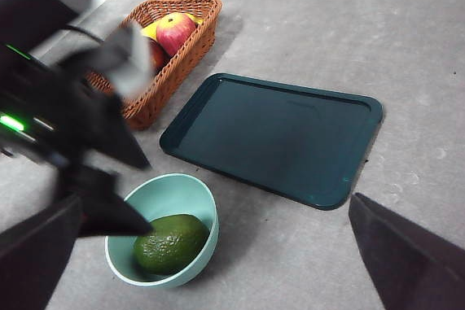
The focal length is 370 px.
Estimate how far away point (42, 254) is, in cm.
10.0
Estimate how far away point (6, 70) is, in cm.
21.9
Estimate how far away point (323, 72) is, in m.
0.52
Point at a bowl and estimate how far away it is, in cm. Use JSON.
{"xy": [171, 194], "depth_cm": 41.9}
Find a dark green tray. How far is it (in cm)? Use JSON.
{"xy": [292, 141], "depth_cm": 45.3}
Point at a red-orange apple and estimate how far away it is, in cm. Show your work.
Position in the image: (174, 27)
Edges: (161, 45), (185, 14)
Apparent size = sqrt((185 - 161)**2 + (45 - 14)**2) = 39 px
Actual size ~ 6.5 cm
Distance = focal length * actual size / apparent size = 370 * 6.5 / 39 = 61.7 cm
